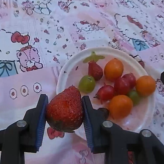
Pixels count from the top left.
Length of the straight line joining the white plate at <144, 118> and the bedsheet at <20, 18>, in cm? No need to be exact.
36 centimetres
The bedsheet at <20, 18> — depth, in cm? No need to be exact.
Estimated at 28 centimetres.
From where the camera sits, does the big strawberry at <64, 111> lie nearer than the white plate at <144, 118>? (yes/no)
yes
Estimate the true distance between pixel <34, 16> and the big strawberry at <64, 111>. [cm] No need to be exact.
29 centimetres
